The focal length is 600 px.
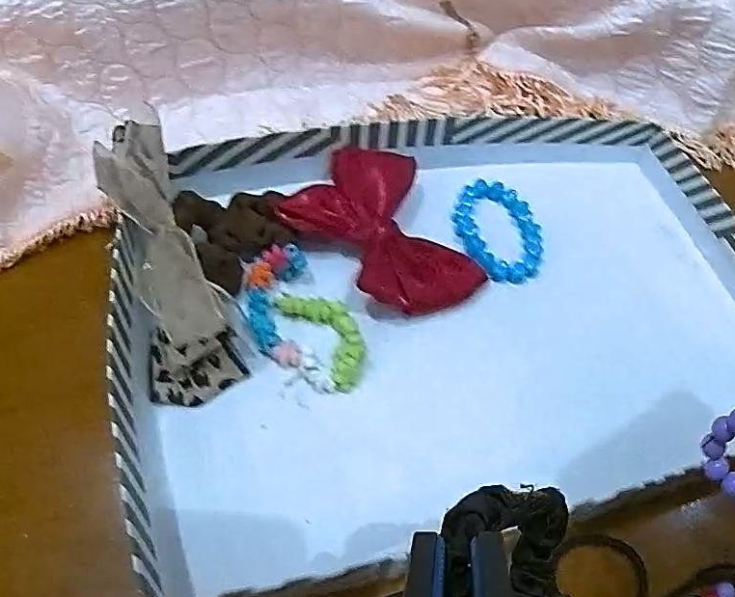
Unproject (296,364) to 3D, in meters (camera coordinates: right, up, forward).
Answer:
(-0.031, -0.028, 0.258)

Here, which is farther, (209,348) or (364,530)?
(209,348)

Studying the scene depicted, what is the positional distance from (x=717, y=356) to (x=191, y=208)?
0.922 feet

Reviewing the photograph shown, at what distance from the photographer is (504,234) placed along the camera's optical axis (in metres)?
0.320

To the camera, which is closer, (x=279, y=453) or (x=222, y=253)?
(x=279, y=453)

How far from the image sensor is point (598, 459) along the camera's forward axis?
9.32 inches

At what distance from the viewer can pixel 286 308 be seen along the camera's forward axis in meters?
0.270

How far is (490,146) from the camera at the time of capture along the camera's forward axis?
0.348m

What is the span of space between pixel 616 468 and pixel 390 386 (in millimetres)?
107

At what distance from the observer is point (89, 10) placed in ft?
1.013

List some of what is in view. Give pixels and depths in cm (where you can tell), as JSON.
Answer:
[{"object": "thin black hair tie", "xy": [602, 583]}, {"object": "blue bead bracelet", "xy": [496, 230]}, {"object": "red bow", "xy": [392, 239], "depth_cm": 28.6}, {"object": "striped-rim tray", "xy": [703, 194], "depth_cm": 32.2}, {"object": "green bead bracelet", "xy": [338, 339]}, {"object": "black scrunchie", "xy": [508, 523]}]

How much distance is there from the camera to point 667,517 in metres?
0.221

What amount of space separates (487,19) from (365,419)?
0.327m

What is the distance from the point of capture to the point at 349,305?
11.13 inches

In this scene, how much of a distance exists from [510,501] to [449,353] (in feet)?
0.476

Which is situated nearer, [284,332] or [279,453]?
[279,453]

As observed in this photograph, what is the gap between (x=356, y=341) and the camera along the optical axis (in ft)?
0.844

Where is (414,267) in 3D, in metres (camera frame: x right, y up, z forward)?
(0.022, 0.015, 0.279)
